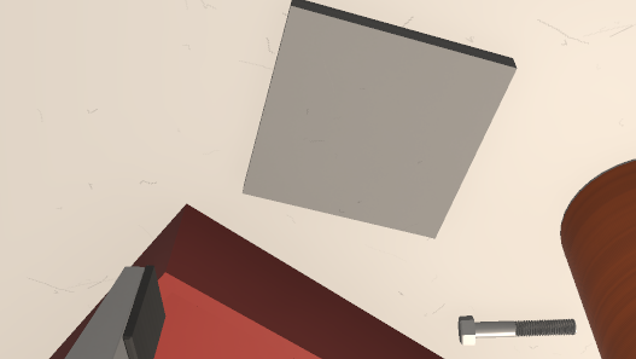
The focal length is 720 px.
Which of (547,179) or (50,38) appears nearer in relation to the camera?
(50,38)

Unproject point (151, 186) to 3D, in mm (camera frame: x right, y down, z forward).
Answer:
(-54, 2, 236)

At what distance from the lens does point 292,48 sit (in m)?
0.20

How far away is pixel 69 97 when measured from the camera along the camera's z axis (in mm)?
218

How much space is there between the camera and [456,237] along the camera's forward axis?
244 mm

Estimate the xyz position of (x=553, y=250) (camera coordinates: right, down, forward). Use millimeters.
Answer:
(81, 24, 246)

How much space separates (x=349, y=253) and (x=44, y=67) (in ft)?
0.37

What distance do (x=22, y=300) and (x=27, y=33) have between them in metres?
0.11

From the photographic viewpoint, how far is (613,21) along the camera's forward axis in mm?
197

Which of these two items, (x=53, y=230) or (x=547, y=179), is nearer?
(x=547, y=179)

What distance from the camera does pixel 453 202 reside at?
0.772ft

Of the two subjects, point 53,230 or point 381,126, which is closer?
point 381,126

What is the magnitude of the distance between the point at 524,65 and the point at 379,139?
0.05 meters

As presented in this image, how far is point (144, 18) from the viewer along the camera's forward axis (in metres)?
0.20

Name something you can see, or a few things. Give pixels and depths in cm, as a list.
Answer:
- tile (372, 119): 21.1 cm
- bolt (511, 329): 25.9 cm

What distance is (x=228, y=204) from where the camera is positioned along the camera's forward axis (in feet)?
0.79

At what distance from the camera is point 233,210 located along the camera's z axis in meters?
0.24

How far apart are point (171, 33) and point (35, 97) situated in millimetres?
49
